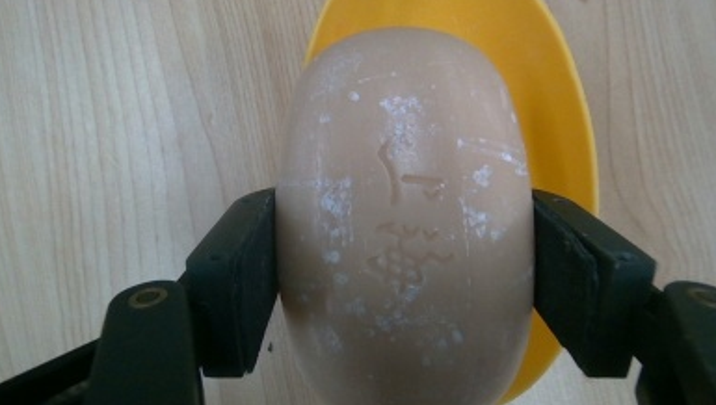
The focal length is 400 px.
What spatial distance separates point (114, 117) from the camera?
0.175m

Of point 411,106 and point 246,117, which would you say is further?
point 246,117

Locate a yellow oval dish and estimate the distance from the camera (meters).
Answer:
[556,93], 0.102 meters

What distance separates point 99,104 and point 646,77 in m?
0.223

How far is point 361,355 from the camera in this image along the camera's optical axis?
0.078 meters

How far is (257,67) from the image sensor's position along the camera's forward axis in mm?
167

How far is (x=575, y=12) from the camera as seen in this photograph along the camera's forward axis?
15.0 cm

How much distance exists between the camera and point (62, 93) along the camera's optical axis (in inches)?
7.07

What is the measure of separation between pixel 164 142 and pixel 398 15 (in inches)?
4.43

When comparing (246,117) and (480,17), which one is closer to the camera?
(480,17)

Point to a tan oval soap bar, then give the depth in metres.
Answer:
[406, 225], 0.074 metres

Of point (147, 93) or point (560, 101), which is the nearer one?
point (560, 101)

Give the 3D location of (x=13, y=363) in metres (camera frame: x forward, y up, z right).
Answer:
(0.178, -0.070, -0.149)

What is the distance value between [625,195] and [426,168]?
0.372 ft

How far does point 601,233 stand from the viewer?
7.3 centimetres

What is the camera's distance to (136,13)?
0.577 ft

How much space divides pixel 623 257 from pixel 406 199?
38 millimetres

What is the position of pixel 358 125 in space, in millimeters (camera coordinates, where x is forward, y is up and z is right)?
(78, 15, 0)

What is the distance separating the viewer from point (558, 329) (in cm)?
7.8
